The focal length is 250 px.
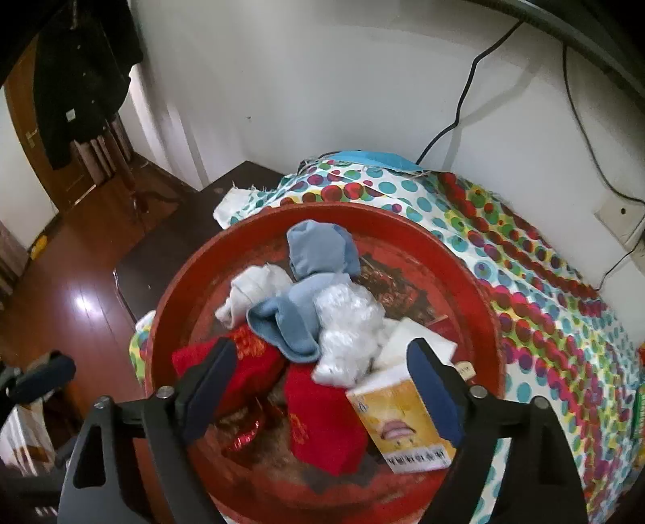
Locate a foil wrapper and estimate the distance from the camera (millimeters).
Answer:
(246, 435), 157 millimeters

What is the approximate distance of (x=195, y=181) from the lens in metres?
1.101

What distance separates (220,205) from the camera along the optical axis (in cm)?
54.3

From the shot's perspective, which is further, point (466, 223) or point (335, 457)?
point (466, 223)

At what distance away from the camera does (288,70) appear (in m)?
0.369

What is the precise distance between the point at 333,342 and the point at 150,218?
144.1cm

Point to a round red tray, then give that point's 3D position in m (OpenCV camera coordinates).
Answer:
[169, 290], at (-0.148, 0.017, 0.209)

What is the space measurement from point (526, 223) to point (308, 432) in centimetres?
41.3

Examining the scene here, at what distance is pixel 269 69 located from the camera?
1.276 ft

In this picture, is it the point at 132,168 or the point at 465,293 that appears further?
the point at 132,168

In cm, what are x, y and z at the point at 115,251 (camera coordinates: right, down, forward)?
(-121.8, -13.2, 109.1)

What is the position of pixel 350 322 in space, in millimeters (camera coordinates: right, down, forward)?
(19, 33, 164)

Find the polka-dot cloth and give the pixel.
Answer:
(544, 282)

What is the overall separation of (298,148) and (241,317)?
1.506ft

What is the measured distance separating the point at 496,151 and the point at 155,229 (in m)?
0.723

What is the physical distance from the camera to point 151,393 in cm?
15.3

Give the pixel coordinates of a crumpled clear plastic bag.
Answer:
[347,331]

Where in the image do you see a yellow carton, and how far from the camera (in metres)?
[403,419], 0.133 metres

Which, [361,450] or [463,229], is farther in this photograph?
[463,229]

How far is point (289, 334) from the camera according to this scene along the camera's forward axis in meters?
0.170

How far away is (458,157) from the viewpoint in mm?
312

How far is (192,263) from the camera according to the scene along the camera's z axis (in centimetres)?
22.9

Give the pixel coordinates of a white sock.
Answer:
(250, 290)
